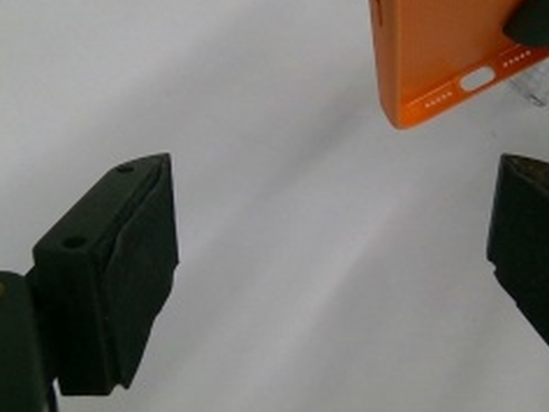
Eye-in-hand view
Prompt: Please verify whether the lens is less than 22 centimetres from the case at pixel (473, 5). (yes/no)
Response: Yes.

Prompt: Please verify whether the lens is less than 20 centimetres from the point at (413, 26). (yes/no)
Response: Yes.

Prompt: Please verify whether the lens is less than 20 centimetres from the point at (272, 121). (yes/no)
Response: No.

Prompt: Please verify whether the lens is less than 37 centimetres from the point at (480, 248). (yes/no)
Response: Yes.

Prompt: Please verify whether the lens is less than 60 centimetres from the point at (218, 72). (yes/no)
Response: Yes.

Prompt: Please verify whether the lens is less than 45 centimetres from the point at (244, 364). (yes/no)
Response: Yes.

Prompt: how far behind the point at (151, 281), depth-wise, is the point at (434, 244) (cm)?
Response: 16.4 centimetres.

